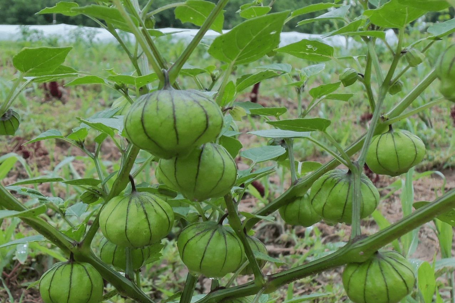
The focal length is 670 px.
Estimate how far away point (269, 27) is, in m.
0.304
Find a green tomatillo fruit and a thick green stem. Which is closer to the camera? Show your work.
Green tomatillo fruit: pixel (173, 121), depth ≈ 29.8 cm
Thick green stem: pixel (244, 239), depth ≈ 37.3 cm
Compare the depths: 29.8 < 37.3
Closer: green tomatillo fruit
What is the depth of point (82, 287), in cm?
38.2
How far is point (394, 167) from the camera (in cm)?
39.9
